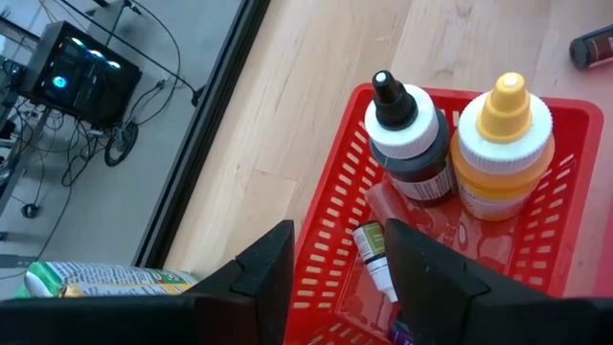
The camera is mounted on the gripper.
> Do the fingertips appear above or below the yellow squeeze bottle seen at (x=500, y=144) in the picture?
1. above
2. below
2
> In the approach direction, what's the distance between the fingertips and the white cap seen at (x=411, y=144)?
0.6in.
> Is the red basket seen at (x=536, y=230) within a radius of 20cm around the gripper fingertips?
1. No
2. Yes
2
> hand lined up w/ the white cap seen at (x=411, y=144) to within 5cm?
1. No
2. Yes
2
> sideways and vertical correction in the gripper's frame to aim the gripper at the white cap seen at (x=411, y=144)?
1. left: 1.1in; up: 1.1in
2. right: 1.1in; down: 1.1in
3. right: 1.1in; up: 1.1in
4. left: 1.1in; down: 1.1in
3
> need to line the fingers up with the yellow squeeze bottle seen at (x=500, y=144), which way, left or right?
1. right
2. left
1
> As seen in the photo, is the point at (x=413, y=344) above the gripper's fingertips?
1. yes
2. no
2
